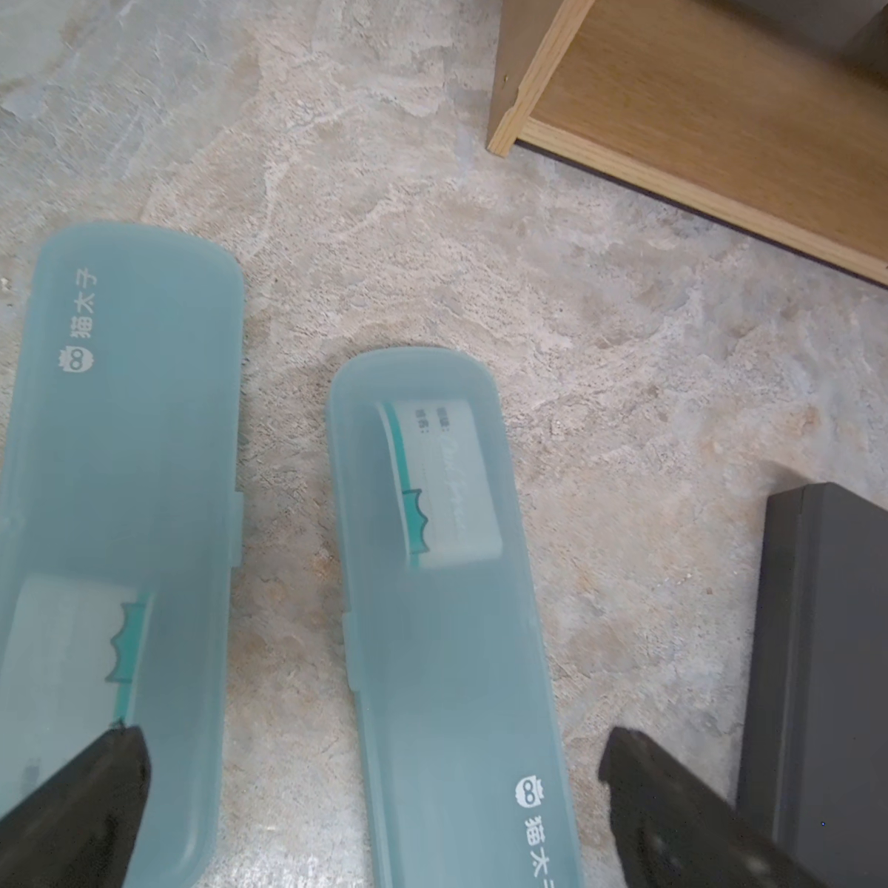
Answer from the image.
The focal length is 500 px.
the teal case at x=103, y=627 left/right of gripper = Left
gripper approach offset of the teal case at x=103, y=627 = 56 millimetres
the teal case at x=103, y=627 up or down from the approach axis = Down
